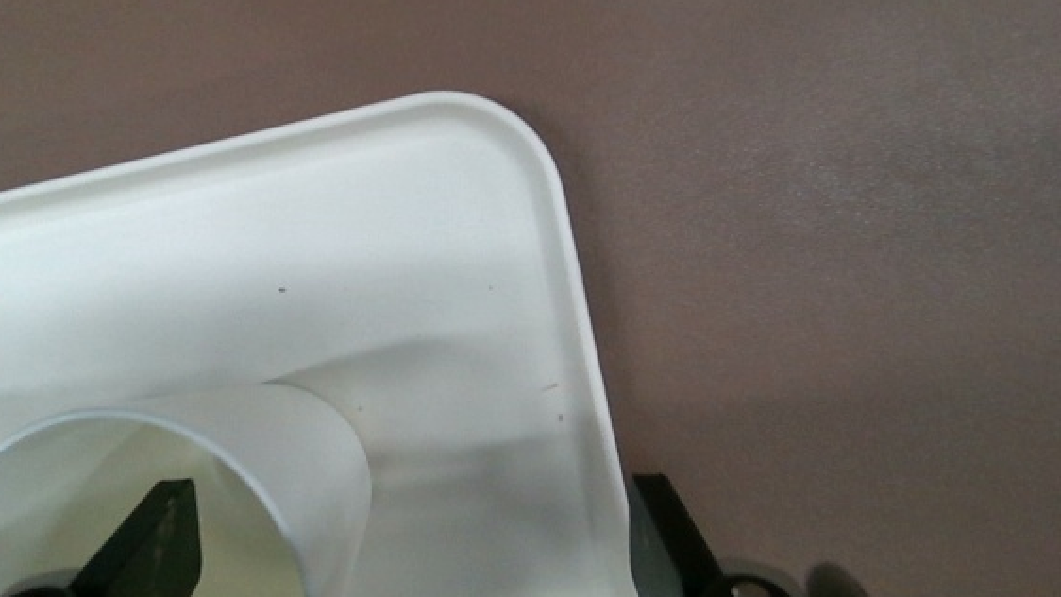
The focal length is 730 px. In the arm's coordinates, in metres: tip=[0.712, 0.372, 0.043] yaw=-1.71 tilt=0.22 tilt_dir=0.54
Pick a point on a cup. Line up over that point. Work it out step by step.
Cup: pixel (259, 450)
Going straight down, the gripper lands at: (443, 442)
Error right in the image ≈ -0.026 m
Error up in the image ≈ 0.014 m
Image right, in the arm's axes = (cos(yaw), sin(yaw)) = (cos(-1.71), sin(-1.71)) = (-0.139, -0.990)
Image up, in the arm's axes = (-sin(yaw), cos(yaw)) = (0.990, -0.139)
Move = error right × image right + error up × image up = -0.026 × (-0.139, -0.990) + 0.014 × (0.990, -0.139) = (0.017, 0.024) m
Target = tip + move = (0.712, 0.372) + (0.017, 0.024) = (0.729, 0.396) m
Distance to move = √(0.017² + 0.024²) = 0.029 m
Lined up before the move (within 0.02 m)? 0.029 ≥ 0.02, so no
